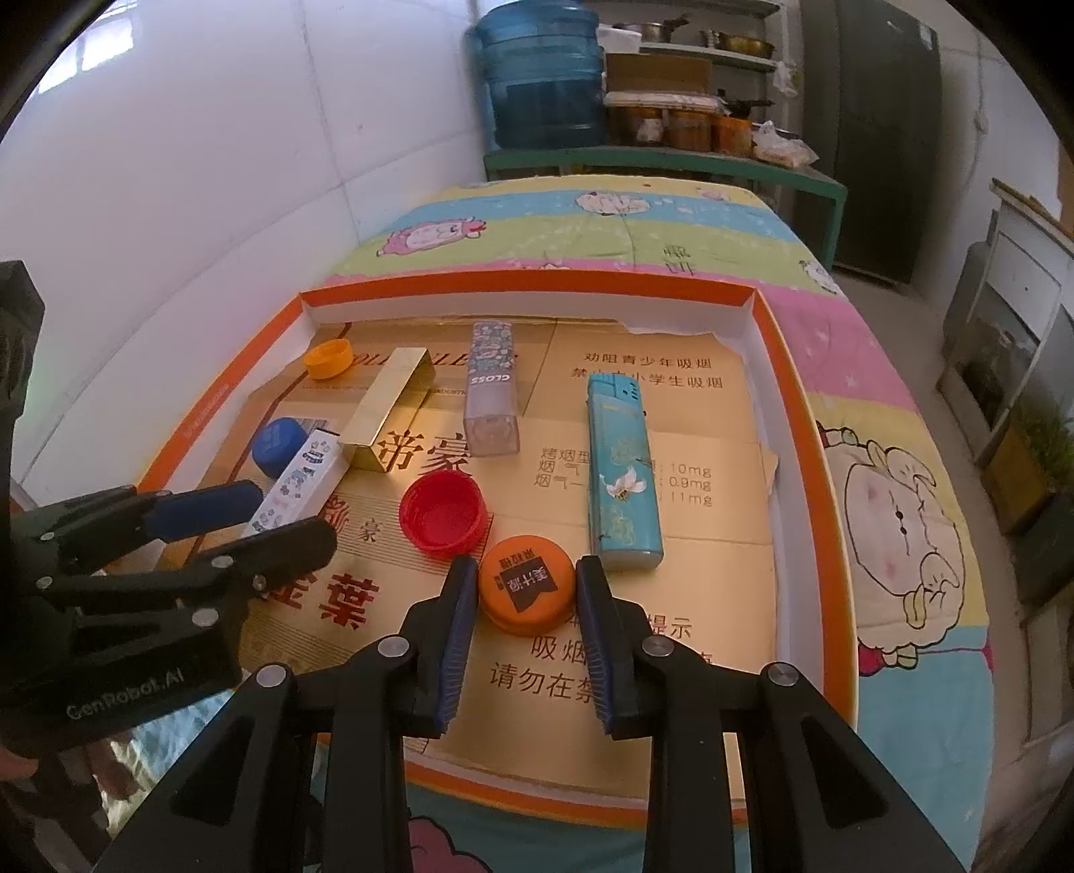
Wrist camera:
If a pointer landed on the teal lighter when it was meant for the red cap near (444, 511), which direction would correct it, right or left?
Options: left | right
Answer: left
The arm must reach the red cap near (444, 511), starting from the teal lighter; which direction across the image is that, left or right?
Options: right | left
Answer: left
